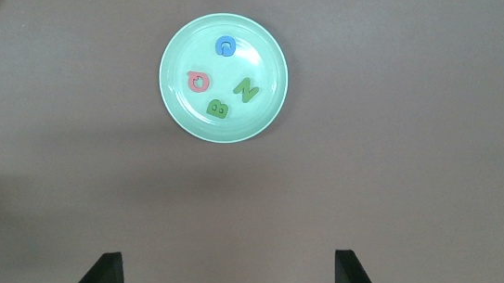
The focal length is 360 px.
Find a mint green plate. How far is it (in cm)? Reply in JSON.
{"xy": [223, 67], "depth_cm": 57.0}
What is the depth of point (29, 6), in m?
0.570
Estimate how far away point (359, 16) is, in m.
0.554
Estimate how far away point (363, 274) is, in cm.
12.6
